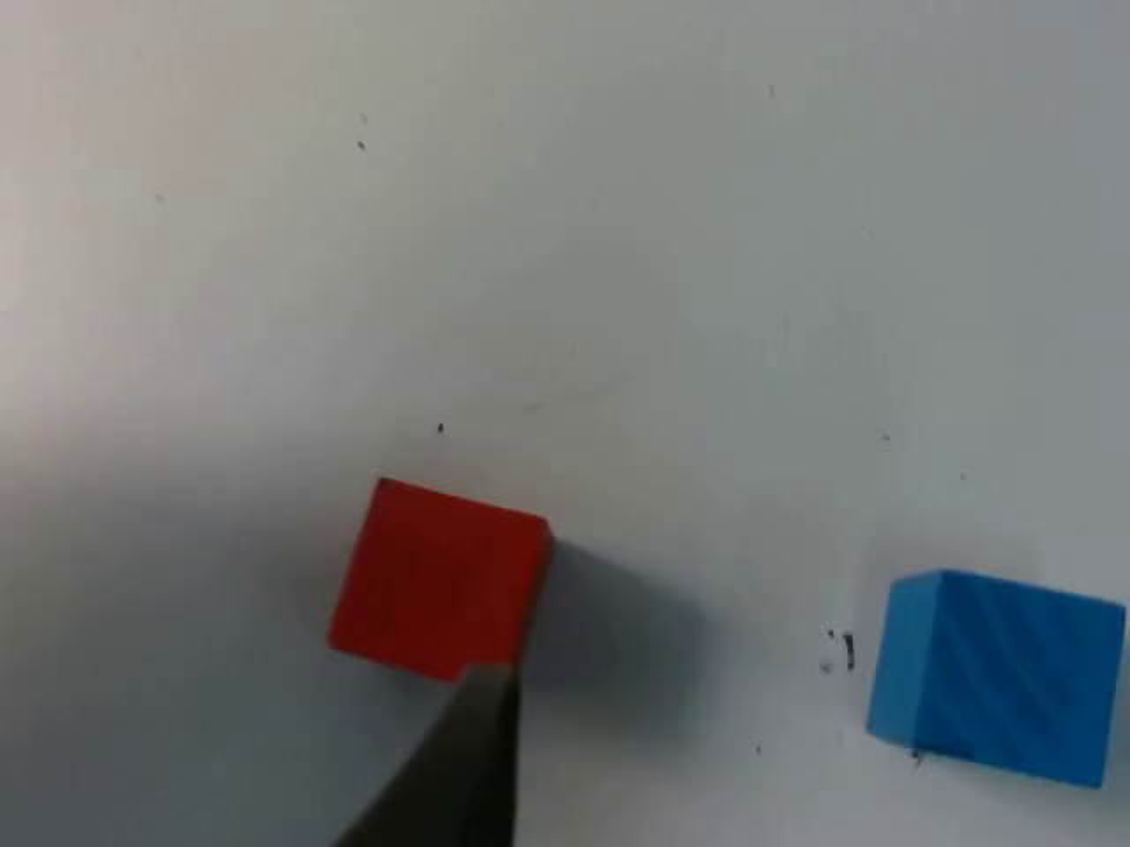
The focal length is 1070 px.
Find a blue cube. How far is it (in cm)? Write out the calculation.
Location: (1000, 674)
Edges: (879, 649), (1114, 697)
Size in the image = √((1114 - 879)² + (697 - 649)²) = 240 px
Actual size ≈ 6.6 cm
Distance from the camera = focal length · actual size / size in the image = 1070 · 6.6 / 240 = 29.4 cm
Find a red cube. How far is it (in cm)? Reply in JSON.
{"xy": [442, 581], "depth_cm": 29.4}
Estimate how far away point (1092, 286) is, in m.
0.36
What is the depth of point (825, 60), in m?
0.39
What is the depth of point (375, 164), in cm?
38.1
